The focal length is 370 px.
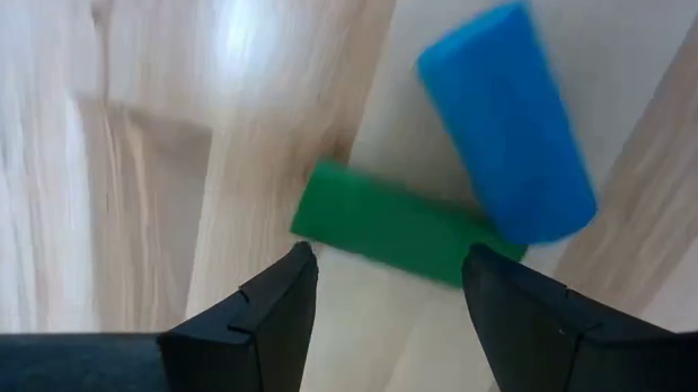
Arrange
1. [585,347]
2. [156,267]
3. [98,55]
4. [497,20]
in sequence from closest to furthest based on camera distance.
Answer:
[585,347], [497,20], [98,55], [156,267]

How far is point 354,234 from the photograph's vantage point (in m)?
0.120

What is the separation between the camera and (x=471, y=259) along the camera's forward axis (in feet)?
0.320

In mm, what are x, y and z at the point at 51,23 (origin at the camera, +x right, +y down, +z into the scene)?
(-82, -48, 101)

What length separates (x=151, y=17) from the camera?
0.332ft

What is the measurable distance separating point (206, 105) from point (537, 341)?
0.105m

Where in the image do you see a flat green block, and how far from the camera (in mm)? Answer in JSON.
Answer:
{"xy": [385, 228], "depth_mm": 119}

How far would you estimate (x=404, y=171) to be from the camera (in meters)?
0.120

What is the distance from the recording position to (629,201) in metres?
0.126

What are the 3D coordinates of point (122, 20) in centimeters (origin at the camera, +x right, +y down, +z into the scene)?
(-6.3, -4.9, 10.1)

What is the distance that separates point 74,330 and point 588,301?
6.64 inches

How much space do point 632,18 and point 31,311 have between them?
22.4 centimetres

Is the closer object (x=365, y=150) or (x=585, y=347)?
(x=585, y=347)

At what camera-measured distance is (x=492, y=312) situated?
0.086 m

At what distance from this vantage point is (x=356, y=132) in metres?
0.115

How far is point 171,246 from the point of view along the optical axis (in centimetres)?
12.7

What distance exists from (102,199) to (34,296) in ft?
0.164

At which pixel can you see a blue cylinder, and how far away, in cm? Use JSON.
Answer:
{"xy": [507, 121], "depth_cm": 9.3}

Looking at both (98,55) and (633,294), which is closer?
(98,55)
